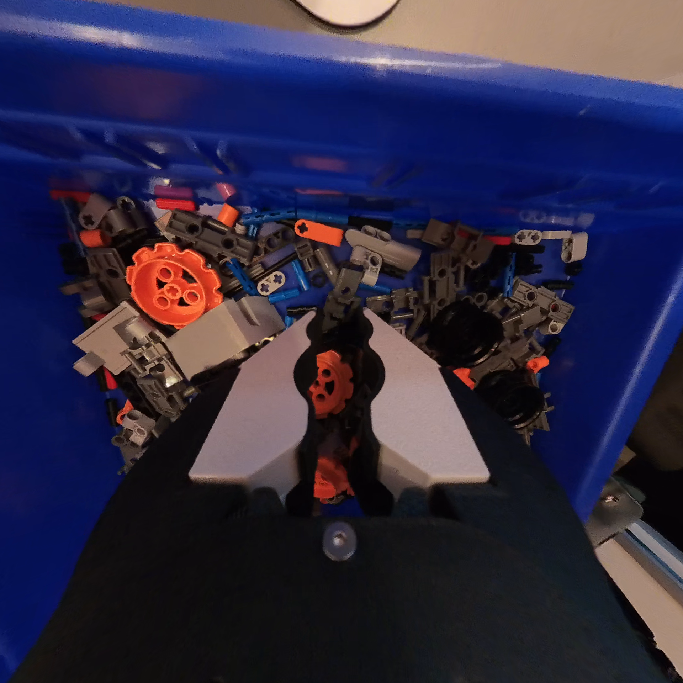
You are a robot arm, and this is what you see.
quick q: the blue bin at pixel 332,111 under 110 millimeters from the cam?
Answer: Yes.
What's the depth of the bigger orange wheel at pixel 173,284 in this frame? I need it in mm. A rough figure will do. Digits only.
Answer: 125
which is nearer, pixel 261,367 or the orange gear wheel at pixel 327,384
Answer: pixel 261,367
